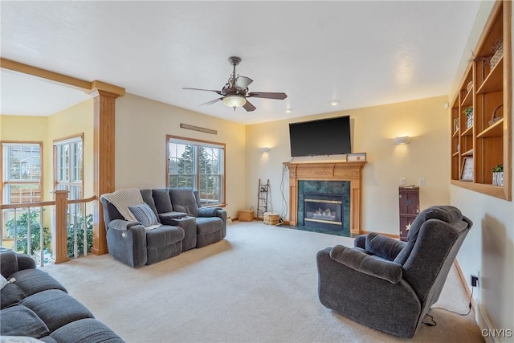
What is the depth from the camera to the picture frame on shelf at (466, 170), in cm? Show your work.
Opposite edges: (468, 156), (466, 181)
Physical size across the line of sight ~ 31.8 cm
Apparent size = sqrt((468 - 466)**2 + (181 - 156)**2) = 25 px
Focal length ~ 250 px
Distance = focal length * physical size / apparent size = 250 * 31.8 / 25 = 318.0 cm
